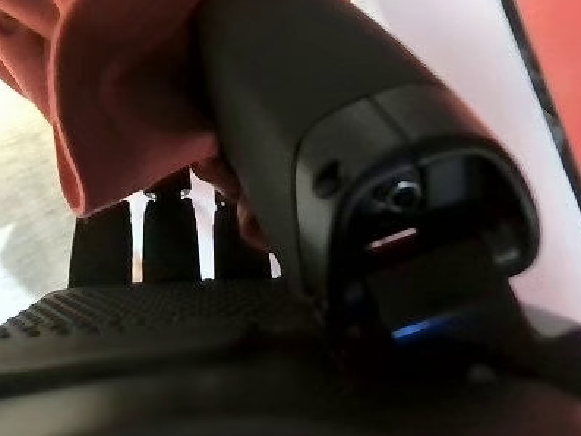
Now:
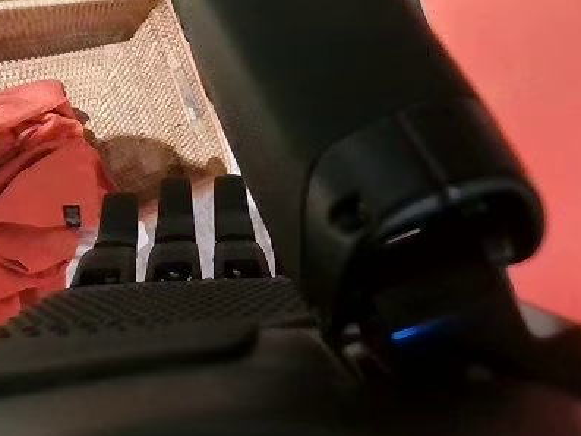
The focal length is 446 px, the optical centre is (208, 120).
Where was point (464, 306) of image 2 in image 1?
on the gripper
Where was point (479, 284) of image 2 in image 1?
on the gripper
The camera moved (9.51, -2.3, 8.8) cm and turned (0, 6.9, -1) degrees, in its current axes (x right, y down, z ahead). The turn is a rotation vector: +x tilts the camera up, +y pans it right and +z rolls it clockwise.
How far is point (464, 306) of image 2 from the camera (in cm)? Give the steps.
Match in image 1: it moves with the camera, so can't triangulate
Depth ≈ 5.0 cm
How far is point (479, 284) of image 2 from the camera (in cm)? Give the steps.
Match in image 1: it moves with the camera, so can't triangulate
Depth ≈ 5.1 cm
